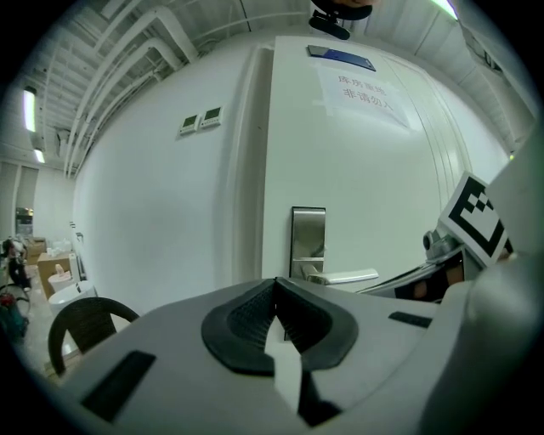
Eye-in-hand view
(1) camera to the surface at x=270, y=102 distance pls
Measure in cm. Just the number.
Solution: 27.5
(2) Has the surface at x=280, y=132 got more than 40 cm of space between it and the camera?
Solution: No
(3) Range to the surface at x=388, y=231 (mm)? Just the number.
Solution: 247
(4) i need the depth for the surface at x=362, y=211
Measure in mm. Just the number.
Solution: 252
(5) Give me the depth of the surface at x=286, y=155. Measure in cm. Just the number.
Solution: 26.7
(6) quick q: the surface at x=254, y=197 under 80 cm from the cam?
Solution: Yes
